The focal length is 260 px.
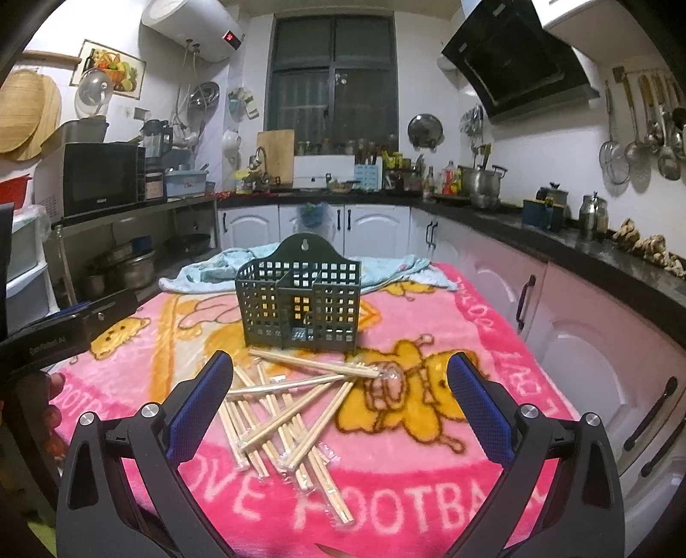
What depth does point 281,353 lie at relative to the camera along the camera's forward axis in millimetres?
373

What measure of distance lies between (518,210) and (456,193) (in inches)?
23.58

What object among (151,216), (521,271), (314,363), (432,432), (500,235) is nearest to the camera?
(432,432)

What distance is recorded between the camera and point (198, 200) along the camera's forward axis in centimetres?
129.6

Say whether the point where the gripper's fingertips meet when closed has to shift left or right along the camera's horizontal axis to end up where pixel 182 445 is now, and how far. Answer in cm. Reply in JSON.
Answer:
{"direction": "left", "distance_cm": 5.0}

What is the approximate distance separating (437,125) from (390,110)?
1.389ft

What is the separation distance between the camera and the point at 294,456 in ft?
0.641

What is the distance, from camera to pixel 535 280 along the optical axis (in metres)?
0.446

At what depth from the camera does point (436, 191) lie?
1869mm

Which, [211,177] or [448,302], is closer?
[448,302]

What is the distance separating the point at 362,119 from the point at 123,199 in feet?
6.243

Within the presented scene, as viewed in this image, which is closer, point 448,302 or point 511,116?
point 448,302

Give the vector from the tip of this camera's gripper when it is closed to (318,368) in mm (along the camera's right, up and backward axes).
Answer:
(-29, -75, -199)

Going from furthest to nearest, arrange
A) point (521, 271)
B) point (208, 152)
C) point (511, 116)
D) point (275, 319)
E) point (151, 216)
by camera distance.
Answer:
point (208, 152)
point (151, 216)
point (511, 116)
point (521, 271)
point (275, 319)

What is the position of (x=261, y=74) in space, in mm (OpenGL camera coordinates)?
(-696, 1819, -1699)

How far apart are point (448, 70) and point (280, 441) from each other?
263.1 centimetres

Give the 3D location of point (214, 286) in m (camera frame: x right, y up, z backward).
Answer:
(-0.312, -0.013, -0.601)

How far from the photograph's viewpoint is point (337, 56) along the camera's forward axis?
68.65 inches

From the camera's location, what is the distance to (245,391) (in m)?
0.279

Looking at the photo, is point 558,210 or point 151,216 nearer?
point 558,210

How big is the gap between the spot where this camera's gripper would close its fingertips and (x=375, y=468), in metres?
0.156

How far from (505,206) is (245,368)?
1.184m

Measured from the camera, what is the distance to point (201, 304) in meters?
0.516

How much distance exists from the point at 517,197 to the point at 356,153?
1.306 m

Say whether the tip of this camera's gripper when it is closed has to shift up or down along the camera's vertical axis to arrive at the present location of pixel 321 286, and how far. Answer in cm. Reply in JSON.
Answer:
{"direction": "up", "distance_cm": 3.0}

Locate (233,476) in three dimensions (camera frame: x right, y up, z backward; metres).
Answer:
(-0.099, -0.178, -0.177)

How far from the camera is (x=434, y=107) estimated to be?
1.753m
